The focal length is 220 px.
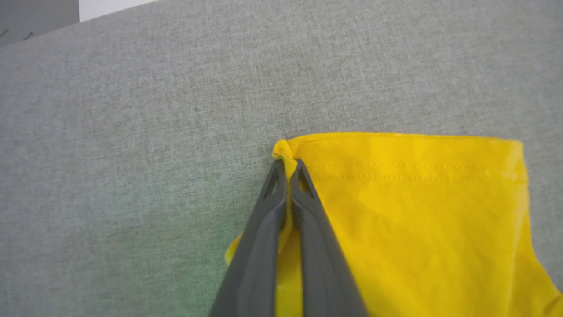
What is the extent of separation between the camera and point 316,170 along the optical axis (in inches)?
3.92

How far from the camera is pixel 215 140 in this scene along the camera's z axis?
10.3cm

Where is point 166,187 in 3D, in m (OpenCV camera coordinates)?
(-0.051, 0.016, 0.096)

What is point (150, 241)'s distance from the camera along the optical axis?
0.094 meters

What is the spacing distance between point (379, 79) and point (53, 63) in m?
0.169

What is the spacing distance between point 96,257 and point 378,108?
0.148m

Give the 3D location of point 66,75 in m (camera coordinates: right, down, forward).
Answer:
(-0.110, -0.039, 0.106)

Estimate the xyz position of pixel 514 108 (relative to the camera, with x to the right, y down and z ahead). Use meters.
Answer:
(0.113, -0.021, 0.098)

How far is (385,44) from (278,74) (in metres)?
0.055

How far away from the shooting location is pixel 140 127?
101 millimetres

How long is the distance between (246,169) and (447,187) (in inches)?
3.63

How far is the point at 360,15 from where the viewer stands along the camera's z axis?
10.8 centimetres

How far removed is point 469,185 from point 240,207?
104 mm

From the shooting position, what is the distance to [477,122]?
0.099m

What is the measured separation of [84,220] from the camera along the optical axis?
0.097 meters

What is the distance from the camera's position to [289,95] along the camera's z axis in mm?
104

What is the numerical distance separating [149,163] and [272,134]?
58mm

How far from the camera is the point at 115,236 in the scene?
0.311ft
